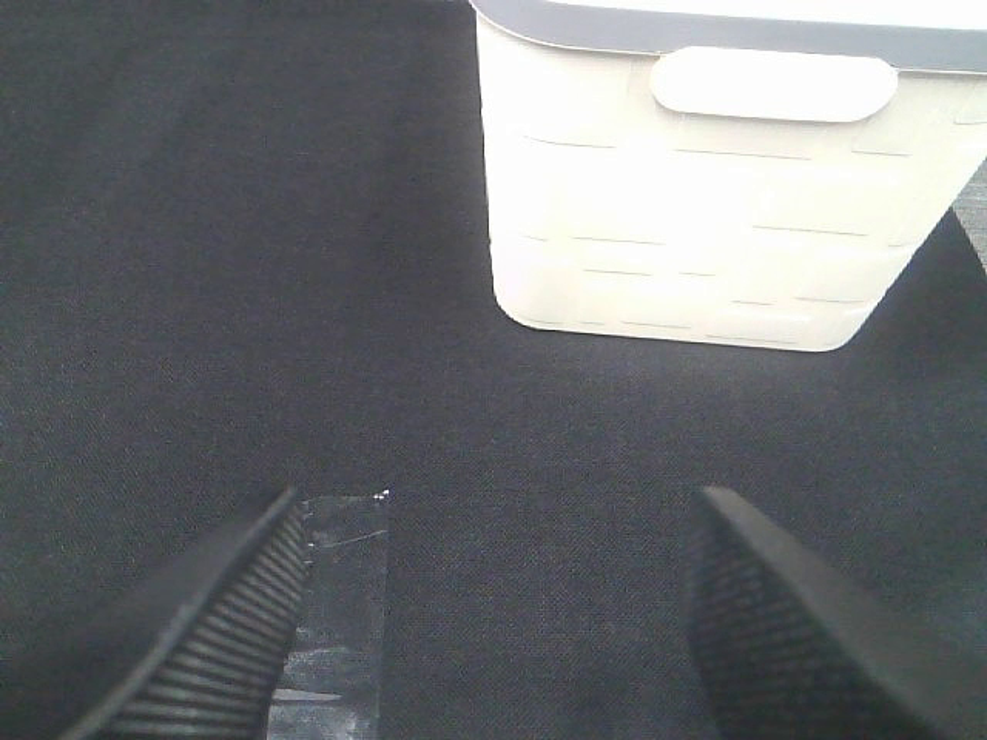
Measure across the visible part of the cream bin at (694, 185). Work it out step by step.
True size ~ 20.1 cm
Edges: (486, 175), (972, 175)
Size in the image = 972 - 486 = 486 px
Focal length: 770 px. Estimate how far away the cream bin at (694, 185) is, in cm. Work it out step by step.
Depth = focal length * true size / size in the image = 770 * 20.1 / 486 = 31.8 cm
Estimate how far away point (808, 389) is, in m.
0.435
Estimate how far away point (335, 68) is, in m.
0.609
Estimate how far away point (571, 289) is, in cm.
40.8
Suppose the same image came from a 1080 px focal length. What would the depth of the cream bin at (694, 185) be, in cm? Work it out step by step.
Depth = focal length * true size / size in the image = 1080 * 20.1 / 486 = 44.7 cm
